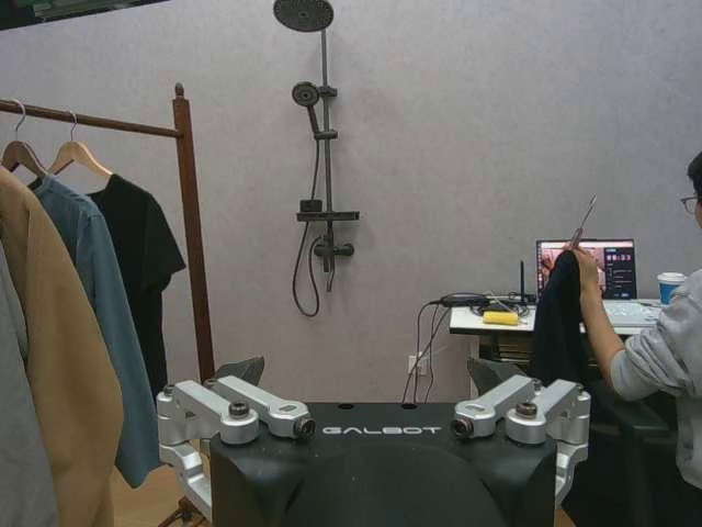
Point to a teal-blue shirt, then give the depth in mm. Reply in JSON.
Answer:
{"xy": [94, 286], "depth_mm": 869}

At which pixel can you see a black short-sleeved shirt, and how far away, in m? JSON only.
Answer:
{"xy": [140, 257], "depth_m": 1.002}

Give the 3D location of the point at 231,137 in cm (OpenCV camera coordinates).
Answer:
(-57.0, -64.3, 214.3)

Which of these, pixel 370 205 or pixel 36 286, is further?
pixel 370 205

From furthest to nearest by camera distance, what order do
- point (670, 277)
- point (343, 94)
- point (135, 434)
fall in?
point (343, 94)
point (670, 277)
point (135, 434)

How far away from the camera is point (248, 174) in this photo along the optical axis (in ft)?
7.053

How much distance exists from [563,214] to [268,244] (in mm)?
1365

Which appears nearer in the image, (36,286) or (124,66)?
(36,286)

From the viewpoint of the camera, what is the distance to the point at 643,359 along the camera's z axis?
2.865 ft

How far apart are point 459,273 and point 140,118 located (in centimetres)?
181.0

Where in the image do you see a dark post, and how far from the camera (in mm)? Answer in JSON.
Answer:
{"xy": [194, 253], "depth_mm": 1371}

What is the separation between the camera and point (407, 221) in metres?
1.976

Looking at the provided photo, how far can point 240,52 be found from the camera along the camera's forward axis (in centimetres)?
206.4

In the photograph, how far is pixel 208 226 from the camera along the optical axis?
7.357 ft

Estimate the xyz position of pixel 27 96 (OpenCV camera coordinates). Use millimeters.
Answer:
(-1806, -968, 2423)

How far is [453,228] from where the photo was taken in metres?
1.926

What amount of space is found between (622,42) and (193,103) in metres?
1.904

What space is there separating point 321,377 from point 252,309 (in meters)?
0.505

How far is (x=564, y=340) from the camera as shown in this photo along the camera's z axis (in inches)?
38.68

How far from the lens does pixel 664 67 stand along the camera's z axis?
64.04 inches
